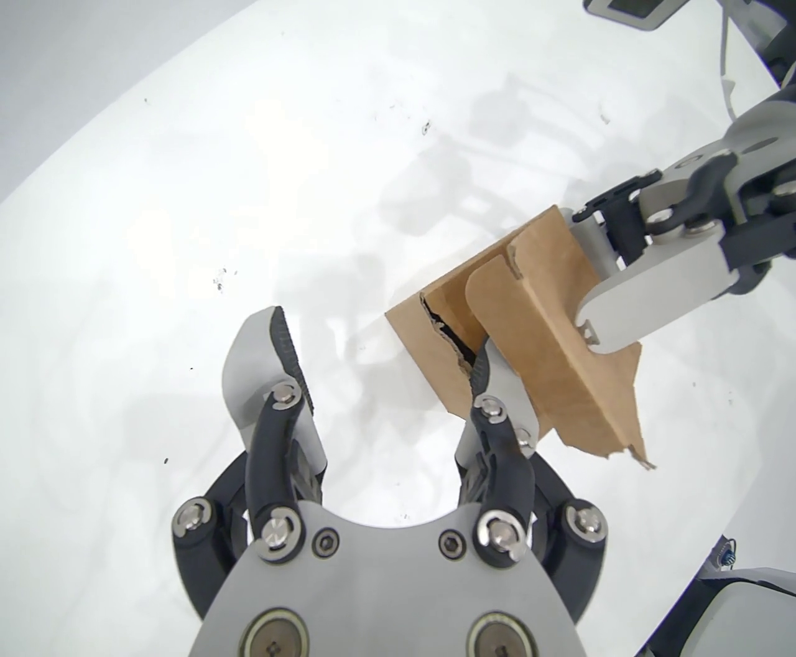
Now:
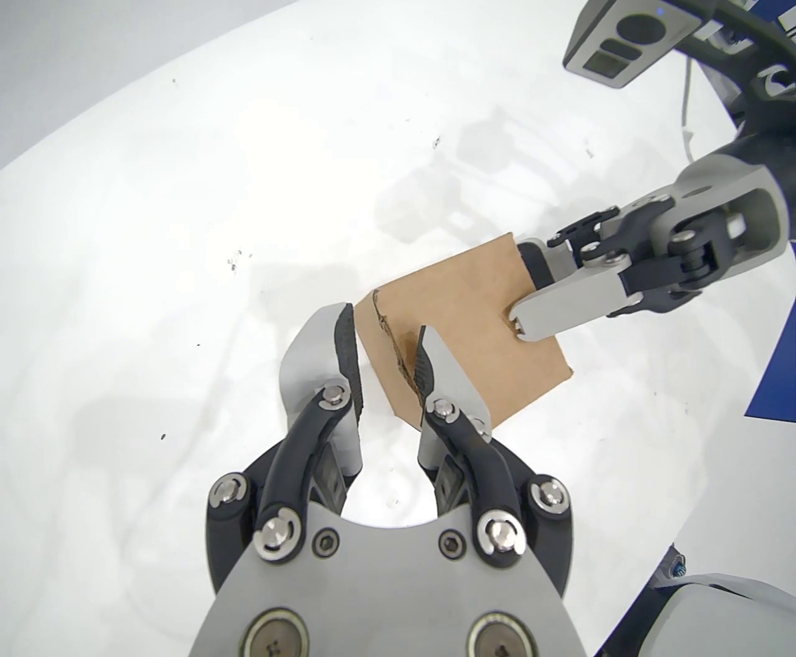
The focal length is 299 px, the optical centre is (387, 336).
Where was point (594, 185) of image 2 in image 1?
[625, 150]
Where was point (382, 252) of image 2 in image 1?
[391, 248]
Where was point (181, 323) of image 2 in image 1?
[190, 340]
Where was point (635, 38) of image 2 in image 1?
out of view
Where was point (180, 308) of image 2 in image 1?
[188, 326]
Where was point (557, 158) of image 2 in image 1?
[580, 123]
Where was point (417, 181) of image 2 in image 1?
[424, 166]
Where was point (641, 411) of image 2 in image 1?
[689, 399]
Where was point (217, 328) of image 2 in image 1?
[226, 343]
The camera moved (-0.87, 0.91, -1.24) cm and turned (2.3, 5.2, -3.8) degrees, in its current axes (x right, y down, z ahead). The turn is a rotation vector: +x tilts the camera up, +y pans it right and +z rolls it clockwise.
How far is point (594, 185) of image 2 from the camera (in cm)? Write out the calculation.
Match in image 1: (625, 150)
Lens distortion: too large to triangulate
Depth ≈ 27.0 cm
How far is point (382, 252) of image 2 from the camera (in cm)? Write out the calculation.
Match in image 1: (391, 248)
Lens distortion: small
With the camera's turn undone = (391, 248) rotated by (-2.3, -5.2, 3.8) degrees = (369, 260)
Parallax in x = 369 - 382 = -13 px
Pixels from centre = 369 - 387 = -18 px
Depth = (focal length * move right - pixels from centre * move ahead) / parallax = (299 * (-0.87) - (-18) * (-1.24)) / (-13) = (-260.13 - 22.32) / (-13) = -282.45 / (-13) = 21.7 cm
